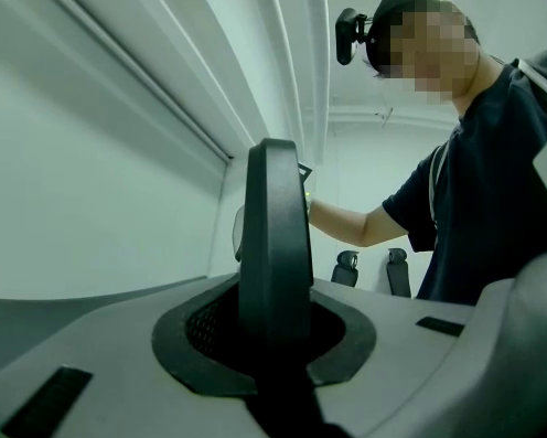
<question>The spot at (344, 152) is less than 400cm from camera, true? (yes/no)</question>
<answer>Yes</answer>
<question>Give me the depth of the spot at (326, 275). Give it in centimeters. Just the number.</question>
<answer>172.8</answer>
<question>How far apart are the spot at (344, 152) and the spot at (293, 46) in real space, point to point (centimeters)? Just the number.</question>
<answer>141.8</answer>
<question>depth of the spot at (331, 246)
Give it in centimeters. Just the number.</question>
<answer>176.4</answer>
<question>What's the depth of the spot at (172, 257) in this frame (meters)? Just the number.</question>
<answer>0.767</answer>
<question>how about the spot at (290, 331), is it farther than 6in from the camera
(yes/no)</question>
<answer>No</answer>
